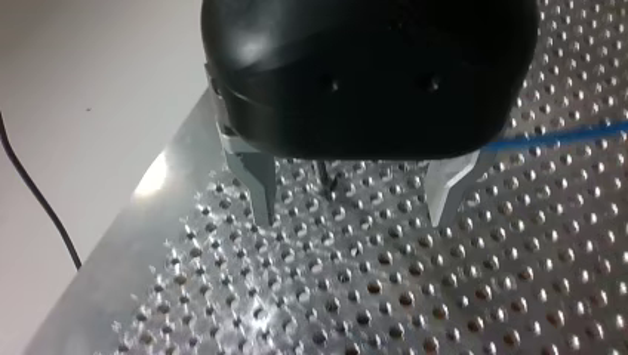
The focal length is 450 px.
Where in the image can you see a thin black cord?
(46, 204)

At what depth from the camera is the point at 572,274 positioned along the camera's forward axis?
10.53 inches

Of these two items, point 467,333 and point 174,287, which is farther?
point 174,287

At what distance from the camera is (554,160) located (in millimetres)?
308

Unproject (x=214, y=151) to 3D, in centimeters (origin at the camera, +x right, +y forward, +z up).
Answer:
(-8.2, 34.9, 3.1)

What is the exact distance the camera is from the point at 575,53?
354 mm

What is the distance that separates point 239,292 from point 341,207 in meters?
0.09

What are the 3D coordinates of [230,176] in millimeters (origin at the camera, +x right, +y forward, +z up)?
(-66, 335, 11)

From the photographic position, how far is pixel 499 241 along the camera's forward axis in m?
0.28

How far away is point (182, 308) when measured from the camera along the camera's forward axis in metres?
0.29

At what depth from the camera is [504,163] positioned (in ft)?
1.02

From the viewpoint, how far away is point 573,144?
0.31 m

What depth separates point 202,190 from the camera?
1.090 ft

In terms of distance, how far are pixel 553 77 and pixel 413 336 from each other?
227 millimetres

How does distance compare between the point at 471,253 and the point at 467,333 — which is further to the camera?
the point at 471,253

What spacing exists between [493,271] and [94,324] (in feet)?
0.83

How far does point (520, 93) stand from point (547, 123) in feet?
0.11

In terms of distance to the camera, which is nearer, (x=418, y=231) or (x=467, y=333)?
(x=467, y=333)
